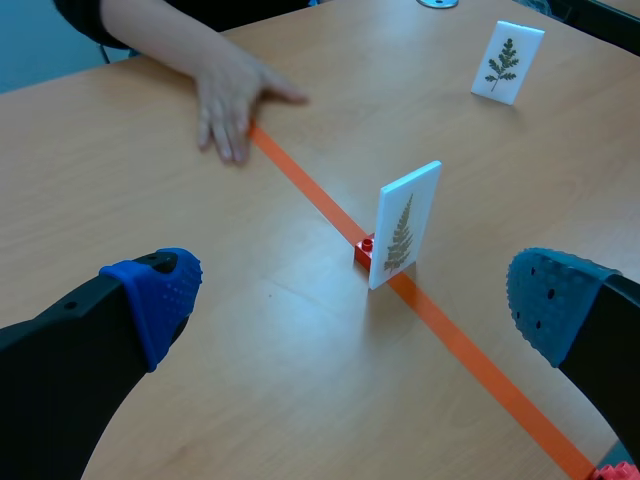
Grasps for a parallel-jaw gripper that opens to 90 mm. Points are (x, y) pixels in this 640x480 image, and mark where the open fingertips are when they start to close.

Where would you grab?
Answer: [[390, 177], [424, 237]]

